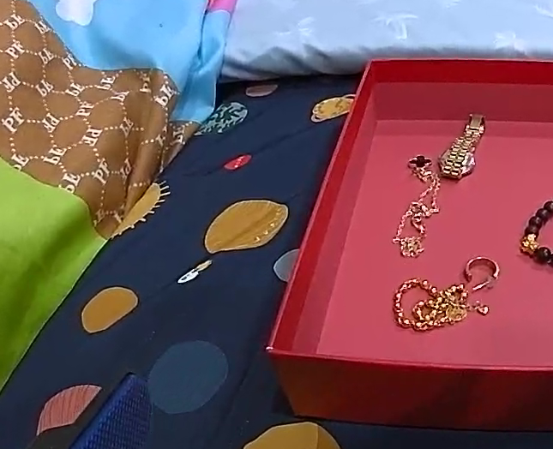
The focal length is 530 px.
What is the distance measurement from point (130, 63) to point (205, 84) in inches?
2.67

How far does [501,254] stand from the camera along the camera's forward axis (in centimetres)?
25.7

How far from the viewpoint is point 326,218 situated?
25.3cm

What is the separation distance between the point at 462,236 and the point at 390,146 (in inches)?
3.84

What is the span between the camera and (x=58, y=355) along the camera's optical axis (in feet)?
0.887

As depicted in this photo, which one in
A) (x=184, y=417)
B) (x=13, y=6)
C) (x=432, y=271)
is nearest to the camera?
(x=184, y=417)

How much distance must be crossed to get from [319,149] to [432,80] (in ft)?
0.302

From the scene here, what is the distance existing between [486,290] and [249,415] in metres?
0.128

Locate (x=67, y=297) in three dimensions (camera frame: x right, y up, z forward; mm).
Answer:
(-131, -45, 309)

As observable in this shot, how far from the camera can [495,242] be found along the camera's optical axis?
0.265m

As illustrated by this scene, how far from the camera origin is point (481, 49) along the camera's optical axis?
37.4 cm

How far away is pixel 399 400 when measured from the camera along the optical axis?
18.2cm

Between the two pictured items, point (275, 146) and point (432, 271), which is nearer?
point (432, 271)

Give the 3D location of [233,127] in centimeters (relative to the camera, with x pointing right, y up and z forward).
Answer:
(-3.6, 7.8, 42.3)

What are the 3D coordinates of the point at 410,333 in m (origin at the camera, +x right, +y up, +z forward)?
(0.061, -0.051, 0.234)

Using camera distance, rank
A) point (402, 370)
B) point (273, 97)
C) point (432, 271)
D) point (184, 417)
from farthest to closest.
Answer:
1. point (273, 97)
2. point (432, 271)
3. point (184, 417)
4. point (402, 370)

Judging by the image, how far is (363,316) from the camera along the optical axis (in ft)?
0.813

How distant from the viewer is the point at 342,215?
0.281 meters

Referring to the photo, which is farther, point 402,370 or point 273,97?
point 273,97

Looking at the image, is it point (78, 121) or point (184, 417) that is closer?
point (184, 417)

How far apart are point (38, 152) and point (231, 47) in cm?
19.8

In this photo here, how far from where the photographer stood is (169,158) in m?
0.409

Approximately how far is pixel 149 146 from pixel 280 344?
23.0 centimetres
